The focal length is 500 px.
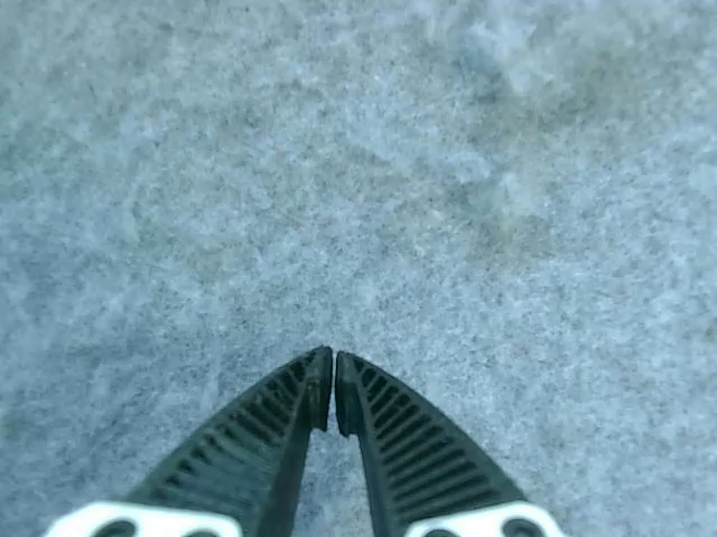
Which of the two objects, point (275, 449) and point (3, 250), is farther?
point (3, 250)

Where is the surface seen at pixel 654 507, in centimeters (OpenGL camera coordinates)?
(7.3, -6.2, -13.1)

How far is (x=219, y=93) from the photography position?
15.6 centimetres

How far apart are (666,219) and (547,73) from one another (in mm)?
55

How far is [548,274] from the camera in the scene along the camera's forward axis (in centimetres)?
14.2

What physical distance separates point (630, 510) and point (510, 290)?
0.06 meters

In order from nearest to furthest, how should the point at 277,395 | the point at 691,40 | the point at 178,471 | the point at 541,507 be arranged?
the point at 178,471
the point at 277,395
the point at 541,507
the point at 691,40

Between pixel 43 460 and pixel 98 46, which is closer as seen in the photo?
pixel 43 460

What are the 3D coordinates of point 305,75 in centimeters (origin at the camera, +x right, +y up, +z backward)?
(-2.1, 5.9, -15.6)

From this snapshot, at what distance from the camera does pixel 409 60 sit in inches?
6.10

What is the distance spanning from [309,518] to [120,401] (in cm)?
6.1

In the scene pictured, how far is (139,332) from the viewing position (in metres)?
0.14

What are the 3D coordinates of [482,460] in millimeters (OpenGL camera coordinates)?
(19, -34, -89)

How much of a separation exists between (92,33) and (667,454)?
20.9 cm

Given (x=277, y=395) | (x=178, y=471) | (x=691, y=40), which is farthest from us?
(x=691, y=40)

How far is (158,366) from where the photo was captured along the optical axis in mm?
143

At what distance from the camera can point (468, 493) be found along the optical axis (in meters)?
0.08

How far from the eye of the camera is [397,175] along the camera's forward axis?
0.15 metres

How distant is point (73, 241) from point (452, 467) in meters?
0.13

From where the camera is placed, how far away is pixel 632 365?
0.14m

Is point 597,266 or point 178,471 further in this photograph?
point 597,266

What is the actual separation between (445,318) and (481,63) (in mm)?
78

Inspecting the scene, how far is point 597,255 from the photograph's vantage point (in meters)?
0.14
